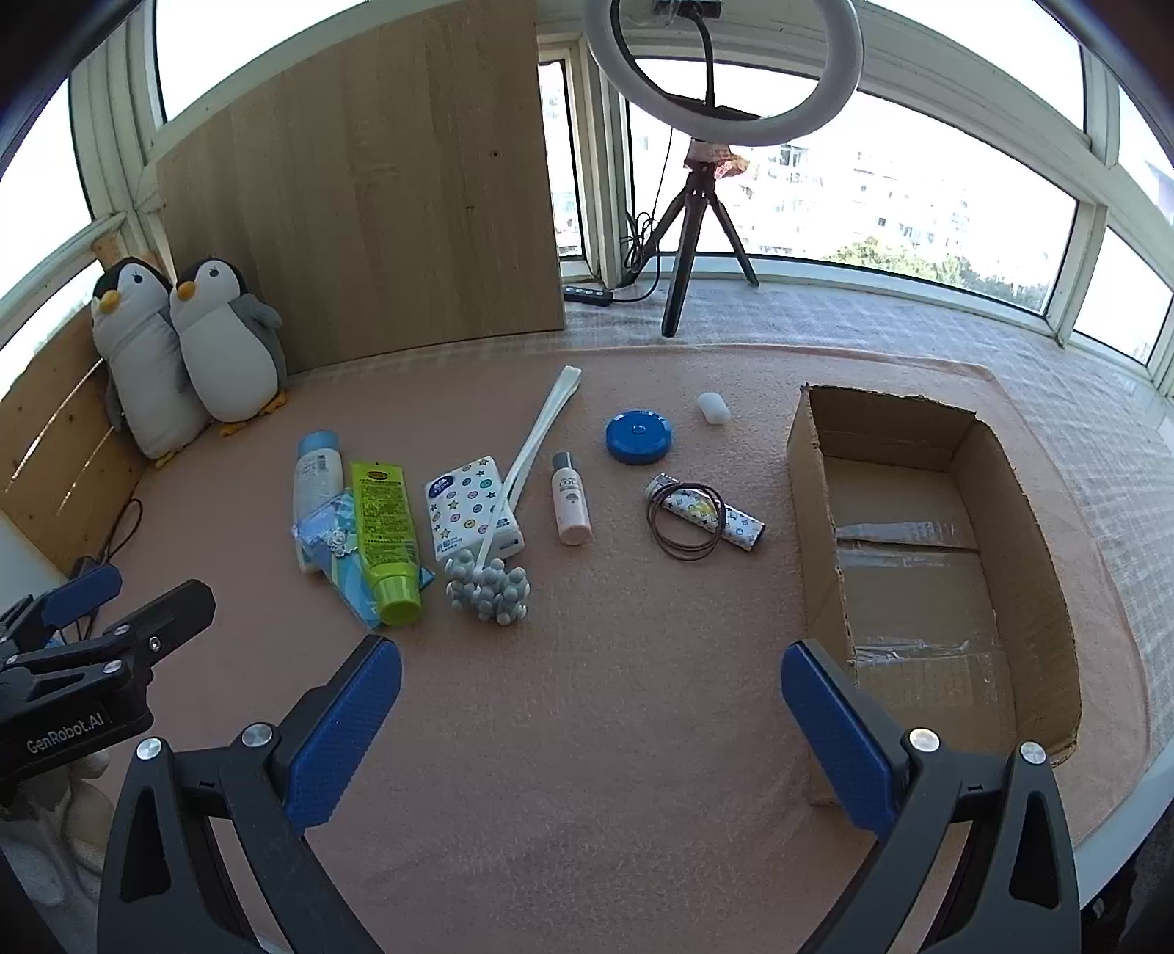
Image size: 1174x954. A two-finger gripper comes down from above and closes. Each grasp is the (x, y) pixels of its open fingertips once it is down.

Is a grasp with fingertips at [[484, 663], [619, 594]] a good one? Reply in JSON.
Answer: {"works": false, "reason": "misses"}

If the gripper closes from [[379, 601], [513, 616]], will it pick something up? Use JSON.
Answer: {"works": false, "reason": "finger_hits_object"}

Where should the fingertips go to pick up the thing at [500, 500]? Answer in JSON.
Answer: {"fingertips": [[429, 534], [537, 481]]}

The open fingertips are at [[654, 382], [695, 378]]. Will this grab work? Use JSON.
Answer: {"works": false, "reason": "misses"}

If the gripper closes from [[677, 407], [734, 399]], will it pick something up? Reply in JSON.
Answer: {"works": true}

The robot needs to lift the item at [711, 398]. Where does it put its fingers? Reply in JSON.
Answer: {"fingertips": [[689, 416], [734, 408]]}

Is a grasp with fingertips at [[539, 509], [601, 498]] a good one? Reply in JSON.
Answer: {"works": true}

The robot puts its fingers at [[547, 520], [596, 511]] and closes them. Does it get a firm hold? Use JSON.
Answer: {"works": true}

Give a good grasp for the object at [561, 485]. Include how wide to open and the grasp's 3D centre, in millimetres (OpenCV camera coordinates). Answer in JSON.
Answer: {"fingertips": [[539, 506], [598, 494]], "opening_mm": 42, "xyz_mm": [-14, -7, 313]}

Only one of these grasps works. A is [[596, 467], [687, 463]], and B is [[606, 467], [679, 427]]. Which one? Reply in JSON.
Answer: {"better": "B", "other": "slips"}

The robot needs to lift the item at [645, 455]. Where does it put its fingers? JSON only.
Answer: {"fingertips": [[594, 440], [683, 440]]}

